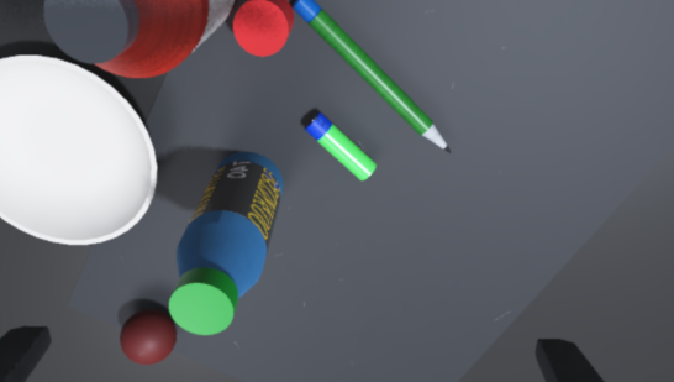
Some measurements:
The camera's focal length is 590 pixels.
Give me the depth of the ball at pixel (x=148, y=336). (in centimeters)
41.0 centimeters
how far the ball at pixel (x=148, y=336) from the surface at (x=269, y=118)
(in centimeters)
17.7 centimeters
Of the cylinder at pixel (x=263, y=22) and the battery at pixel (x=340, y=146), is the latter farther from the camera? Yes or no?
yes
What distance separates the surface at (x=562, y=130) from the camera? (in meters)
0.369 meters
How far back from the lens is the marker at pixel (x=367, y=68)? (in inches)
13.6 inches
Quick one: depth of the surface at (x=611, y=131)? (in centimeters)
36.9 centimeters
